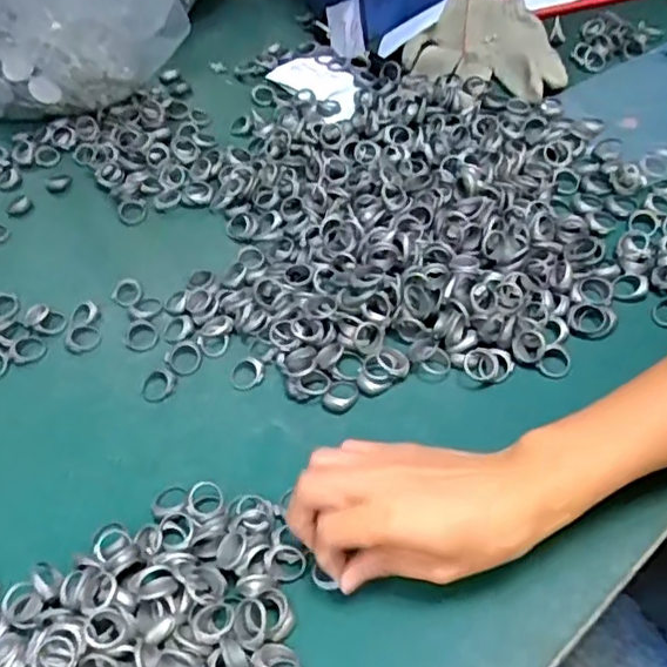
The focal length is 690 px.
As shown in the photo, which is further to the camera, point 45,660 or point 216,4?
point 216,4

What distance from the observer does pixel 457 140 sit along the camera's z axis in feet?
1.909

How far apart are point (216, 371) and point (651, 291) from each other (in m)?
0.300

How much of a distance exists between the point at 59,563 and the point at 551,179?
0.434 meters

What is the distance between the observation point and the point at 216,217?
1.921 ft

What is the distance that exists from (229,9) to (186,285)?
450mm

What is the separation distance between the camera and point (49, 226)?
0.618 m

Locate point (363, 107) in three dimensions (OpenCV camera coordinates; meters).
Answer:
(0.028, -0.205, 0.632)

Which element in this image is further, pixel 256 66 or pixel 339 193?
pixel 256 66

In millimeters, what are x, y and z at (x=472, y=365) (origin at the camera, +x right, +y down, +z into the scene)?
(90, 21, 442)

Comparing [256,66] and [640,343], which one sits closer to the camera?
[640,343]

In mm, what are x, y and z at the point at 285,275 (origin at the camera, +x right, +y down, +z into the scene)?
(-34, -42, 507)

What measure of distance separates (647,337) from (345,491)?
9.22 inches

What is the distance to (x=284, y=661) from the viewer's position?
1.151ft

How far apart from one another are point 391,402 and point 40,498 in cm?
23.2

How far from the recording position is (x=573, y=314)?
45.3 centimetres

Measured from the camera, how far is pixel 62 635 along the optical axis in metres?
0.356

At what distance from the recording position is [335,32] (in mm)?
719

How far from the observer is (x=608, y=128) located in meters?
0.565

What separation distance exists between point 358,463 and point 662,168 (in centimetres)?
35.6

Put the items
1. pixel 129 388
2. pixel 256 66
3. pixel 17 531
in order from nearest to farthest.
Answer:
pixel 17 531
pixel 129 388
pixel 256 66

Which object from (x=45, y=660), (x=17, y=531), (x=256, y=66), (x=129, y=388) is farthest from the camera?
(x=256, y=66)

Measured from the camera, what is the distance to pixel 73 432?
0.470 metres
